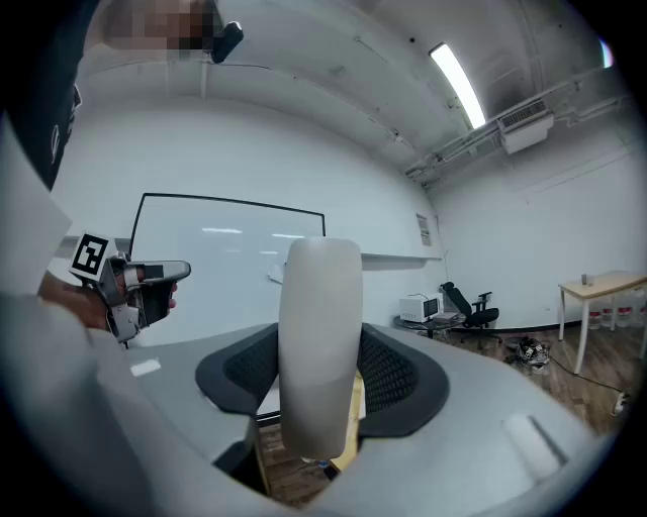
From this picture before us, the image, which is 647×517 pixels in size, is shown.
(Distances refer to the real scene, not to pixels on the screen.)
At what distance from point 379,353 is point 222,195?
1210 millimetres

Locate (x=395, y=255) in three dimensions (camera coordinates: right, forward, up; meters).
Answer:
(0.881, 1.772, -0.011)

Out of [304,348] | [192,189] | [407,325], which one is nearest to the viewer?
[304,348]

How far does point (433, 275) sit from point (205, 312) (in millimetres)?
3171

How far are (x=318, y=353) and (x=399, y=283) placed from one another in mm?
2174

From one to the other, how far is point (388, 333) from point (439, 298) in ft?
6.400

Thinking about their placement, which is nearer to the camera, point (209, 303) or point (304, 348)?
point (304, 348)

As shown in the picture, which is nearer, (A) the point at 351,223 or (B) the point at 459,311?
(A) the point at 351,223

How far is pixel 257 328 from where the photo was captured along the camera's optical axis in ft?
0.264

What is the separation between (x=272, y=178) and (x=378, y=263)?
148.0 cm

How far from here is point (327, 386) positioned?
0.235 feet

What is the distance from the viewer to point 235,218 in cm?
82.5

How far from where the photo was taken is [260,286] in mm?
823

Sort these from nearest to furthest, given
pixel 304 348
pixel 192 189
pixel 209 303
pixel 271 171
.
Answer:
1. pixel 304 348
2. pixel 209 303
3. pixel 192 189
4. pixel 271 171

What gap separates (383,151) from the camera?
210.2 centimetres

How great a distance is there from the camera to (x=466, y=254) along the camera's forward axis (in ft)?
7.330

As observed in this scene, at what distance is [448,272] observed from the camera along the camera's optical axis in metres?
2.536

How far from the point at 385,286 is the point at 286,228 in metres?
1.417

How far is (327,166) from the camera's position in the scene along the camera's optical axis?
1519 mm

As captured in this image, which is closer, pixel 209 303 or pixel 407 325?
pixel 209 303

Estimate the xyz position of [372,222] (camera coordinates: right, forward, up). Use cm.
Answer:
(55.0, 166.2, 36.6)

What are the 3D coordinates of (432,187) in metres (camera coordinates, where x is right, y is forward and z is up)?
(2.382, 2.793, 1.492)

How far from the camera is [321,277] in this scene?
82 millimetres
